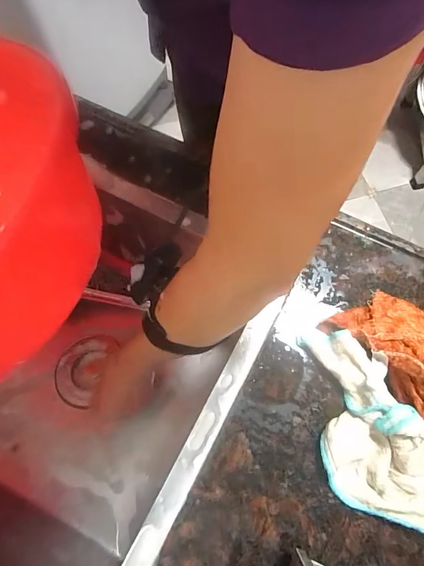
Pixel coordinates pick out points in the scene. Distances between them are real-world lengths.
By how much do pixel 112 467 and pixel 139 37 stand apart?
103.4 centimetres

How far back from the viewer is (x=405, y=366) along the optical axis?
0.993ft

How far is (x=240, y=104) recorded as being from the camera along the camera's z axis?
0.18 metres

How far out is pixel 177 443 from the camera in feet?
1.65

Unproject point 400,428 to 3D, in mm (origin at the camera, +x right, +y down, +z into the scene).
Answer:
(163, 126, 283)

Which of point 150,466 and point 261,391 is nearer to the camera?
point 261,391

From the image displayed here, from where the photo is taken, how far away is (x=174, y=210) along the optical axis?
421mm

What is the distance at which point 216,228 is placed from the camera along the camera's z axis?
8.83 inches

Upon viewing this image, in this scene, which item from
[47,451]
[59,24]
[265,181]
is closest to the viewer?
[265,181]

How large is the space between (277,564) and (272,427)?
0.11 metres

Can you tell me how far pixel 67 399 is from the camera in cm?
54.7

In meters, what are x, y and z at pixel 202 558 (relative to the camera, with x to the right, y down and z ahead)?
(-0.007, 0.232, 0.284)

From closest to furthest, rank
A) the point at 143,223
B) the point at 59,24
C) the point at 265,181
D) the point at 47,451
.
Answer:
1. the point at 265,181
2. the point at 143,223
3. the point at 47,451
4. the point at 59,24

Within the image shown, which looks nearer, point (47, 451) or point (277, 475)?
point (277, 475)

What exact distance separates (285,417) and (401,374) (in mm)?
118

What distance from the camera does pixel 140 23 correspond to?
3.164 feet

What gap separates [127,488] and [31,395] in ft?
0.68

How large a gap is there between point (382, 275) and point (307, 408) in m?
0.17

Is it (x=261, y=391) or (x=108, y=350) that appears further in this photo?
(x=108, y=350)

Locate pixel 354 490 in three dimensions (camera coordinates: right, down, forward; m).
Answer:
(0.128, 0.187, 0.295)

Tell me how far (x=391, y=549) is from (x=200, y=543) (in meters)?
0.17

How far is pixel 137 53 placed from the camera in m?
1.00

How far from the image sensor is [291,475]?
0.997 feet
